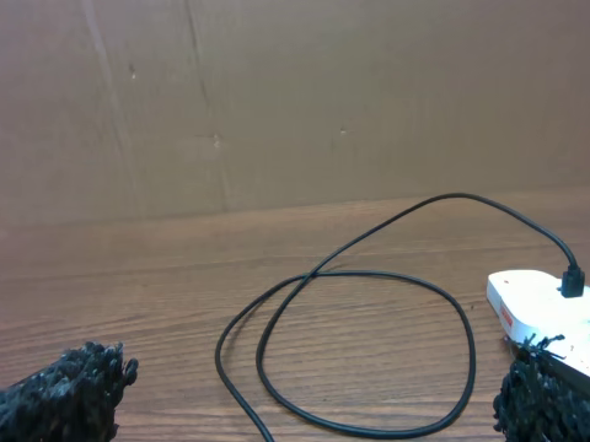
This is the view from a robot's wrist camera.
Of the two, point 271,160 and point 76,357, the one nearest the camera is point 76,357.
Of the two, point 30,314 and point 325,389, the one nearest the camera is point 325,389.
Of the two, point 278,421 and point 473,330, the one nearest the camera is point 278,421.
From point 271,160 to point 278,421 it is 409mm.
